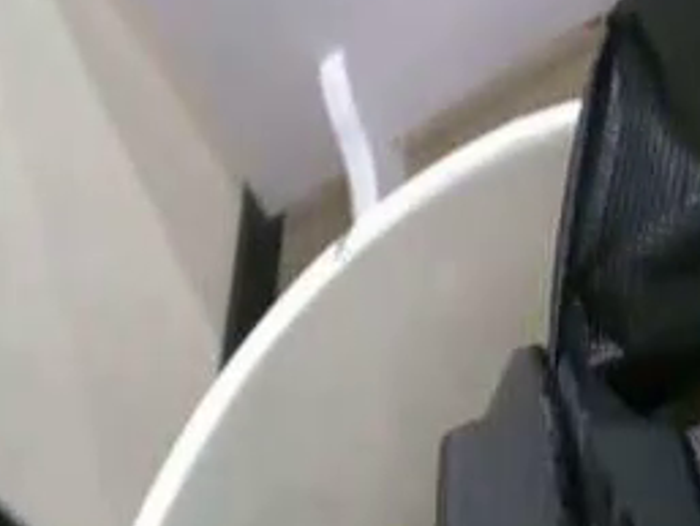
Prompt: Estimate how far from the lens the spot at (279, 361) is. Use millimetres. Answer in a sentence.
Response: Along the camera's viewing axis, the spot at (279, 361) is 299 mm out.

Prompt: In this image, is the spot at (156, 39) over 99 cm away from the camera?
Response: No.

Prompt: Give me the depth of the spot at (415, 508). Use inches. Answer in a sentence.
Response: The distance between the lens and the spot at (415, 508) is 12.6 in.

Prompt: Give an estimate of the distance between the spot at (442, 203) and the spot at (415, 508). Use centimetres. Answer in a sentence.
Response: The real-world distance between the spot at (442, 203) and the spot at (415, 508) is approximately 8.8 cm.

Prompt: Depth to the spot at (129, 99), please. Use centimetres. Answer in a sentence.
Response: The spot at (129, 99) sits 72.7 cm from the camera.

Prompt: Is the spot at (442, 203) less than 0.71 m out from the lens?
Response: Yes.

